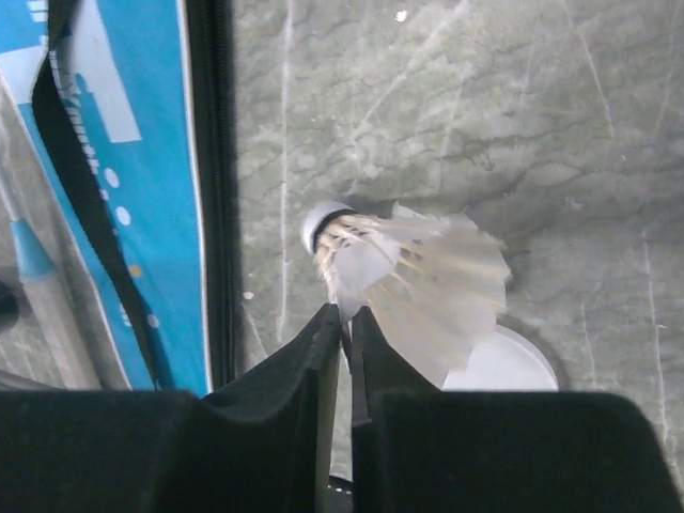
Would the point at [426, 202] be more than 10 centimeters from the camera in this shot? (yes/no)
Yes

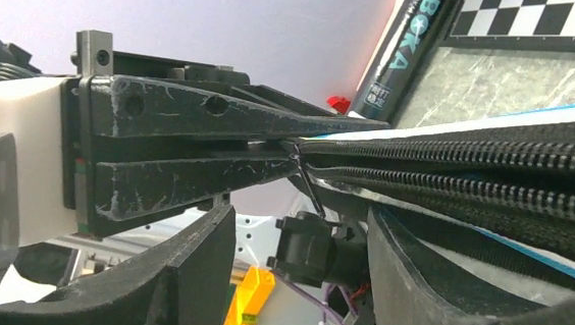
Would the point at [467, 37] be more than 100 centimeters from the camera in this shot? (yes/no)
No

